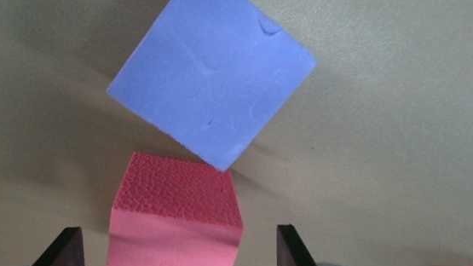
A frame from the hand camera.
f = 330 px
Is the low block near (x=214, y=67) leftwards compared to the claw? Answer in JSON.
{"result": false}

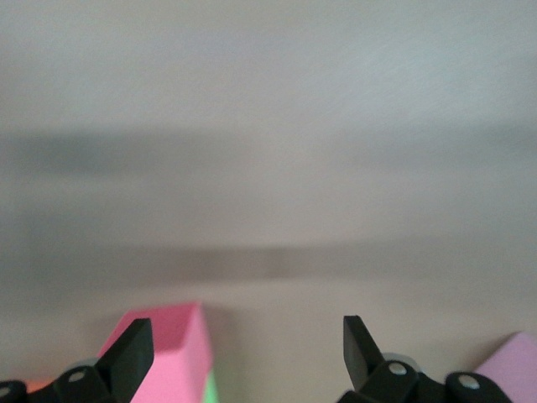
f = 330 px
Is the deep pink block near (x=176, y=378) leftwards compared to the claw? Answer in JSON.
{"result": true}

